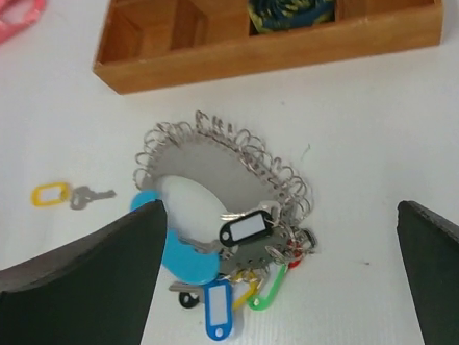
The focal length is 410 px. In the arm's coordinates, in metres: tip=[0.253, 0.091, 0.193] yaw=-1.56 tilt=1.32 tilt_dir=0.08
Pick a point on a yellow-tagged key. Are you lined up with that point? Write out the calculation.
Yellow-tagged key: pixel (47, 195)
Going straight down, the gripper lands at: (350, 280)
Offset right in the picture ≈ -0.314 m
Offset up in the picture ≈ 0.100 m
Picture right, in the arm's axes = (cos(yaw), sin(yaw)) = (cos(-1.56), sin(-1.56)) = (0.011, -1.000)
Picture up, in the arm's axes = (-sin(yaw), cos(yaw)) = (1.000, 0.011)
Move = offset right × picture right + offset up × picture up = -0.314 × (0.011, -1.000) + 0.100 × (1.000, 0.011) = (0.097, 0.315) m
Target = tip + move = (0.253, 0.091) + (0.097, 0.315) = (0.350, 0.406) m
Length of the move = √(0.097² + 0.315²) = 0.330 m
Lined up (within 0.02 m)? 0.330 ≥ 0.02, so no
